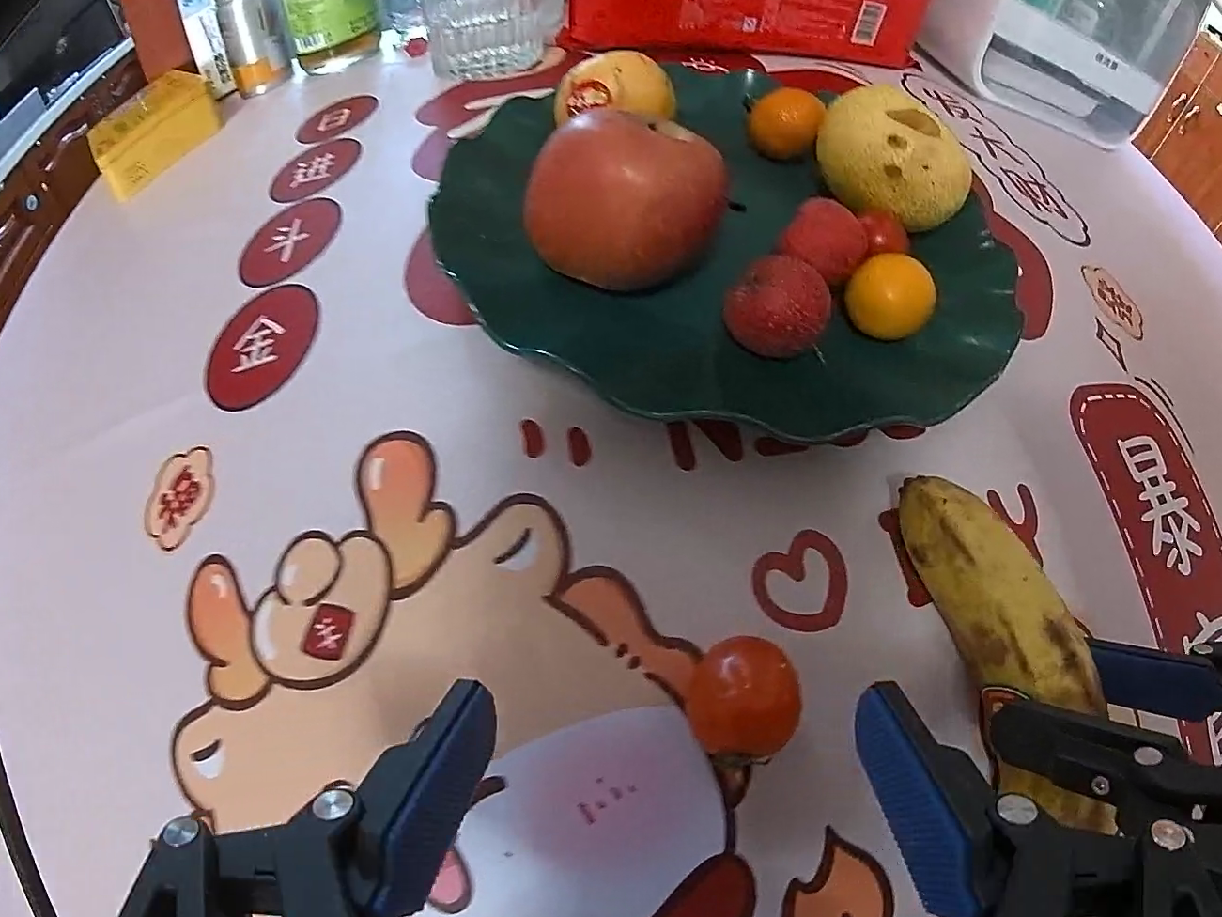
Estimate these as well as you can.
<question>What is the distance between the camera and the plate?</question>
<answer>6.2 inches.</answer>
<question>Hey, how wide's the small red tomato?</question>
<answer>1.1 inches.</answer>
<question>Measure how far the apple located at column 626, row 195 and the pale melon located at column 892, row 157 are from each other.</question>
<answer>4.4 inches.</answer>
